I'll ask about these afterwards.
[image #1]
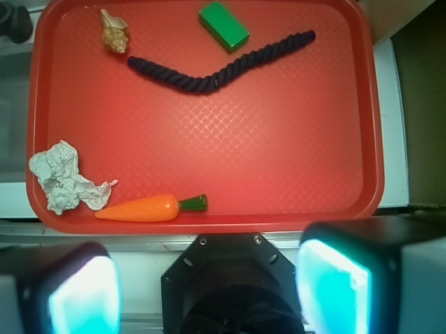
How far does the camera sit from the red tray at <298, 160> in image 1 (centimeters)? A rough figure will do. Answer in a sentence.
The range from the camera to the red tray at <298, 160> in image 1 is 29 cm.
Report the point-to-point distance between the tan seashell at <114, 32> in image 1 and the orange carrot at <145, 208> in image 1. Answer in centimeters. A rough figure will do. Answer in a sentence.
From the tan seashell at <114, 32> in image 1 to the orange carrot at <145, 208> in image 1 it is 19 cm.
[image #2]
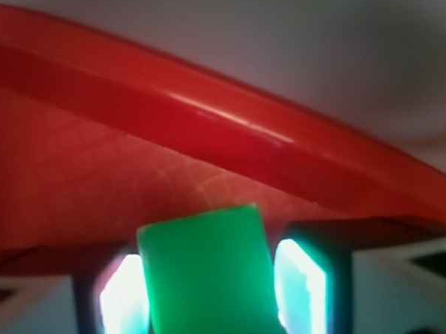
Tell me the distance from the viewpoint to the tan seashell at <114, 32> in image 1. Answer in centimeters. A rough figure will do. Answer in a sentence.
The range from the camera to the tan seashell at <114, 32> in image 1 is 26 cm.
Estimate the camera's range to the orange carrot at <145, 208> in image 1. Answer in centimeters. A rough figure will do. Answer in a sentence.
Relative to the camera, the orange carrot at <145, 208> in image 1 sits at a depth of 26 cm.
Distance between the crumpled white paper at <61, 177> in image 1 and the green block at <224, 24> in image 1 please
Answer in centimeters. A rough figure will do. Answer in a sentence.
A string stretched from the crumpled white paper at <61, 177> in image 1 to the green block at <224, 24> in image 1 would measure 25 cm.
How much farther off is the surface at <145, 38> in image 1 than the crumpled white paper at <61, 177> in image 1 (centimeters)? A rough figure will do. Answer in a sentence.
Taking the crumpled white paper at <61, 177> in image 1 as the reference, the surface at <145, 38> in image 1 is farther away by 4 cm.
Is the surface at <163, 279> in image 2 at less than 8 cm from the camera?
yes
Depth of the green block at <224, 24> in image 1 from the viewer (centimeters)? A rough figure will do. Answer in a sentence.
From the lens, the green block at <224, 24> in image 1 is about 28 cm away.
